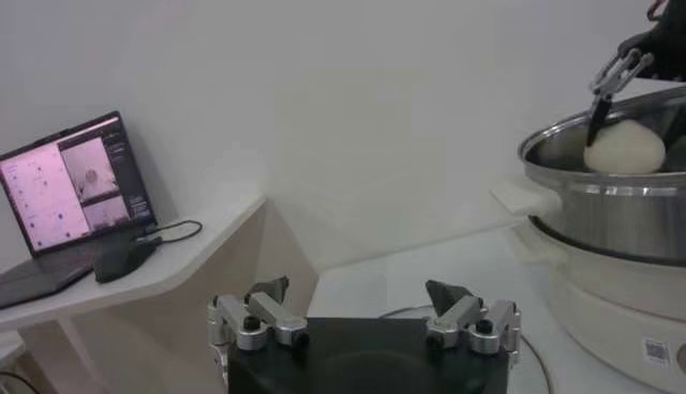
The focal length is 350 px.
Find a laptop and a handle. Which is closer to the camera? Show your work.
Laptop: at (70, 177), depth ≈ 77.4 cm
Handle: at (527, 198), depth ≈ 34.1 cm
Depths: 34.1 < 77.4
Closer to the camera: handle
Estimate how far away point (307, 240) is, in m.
0.77
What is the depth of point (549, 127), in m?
0.46
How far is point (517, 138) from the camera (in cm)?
66.0
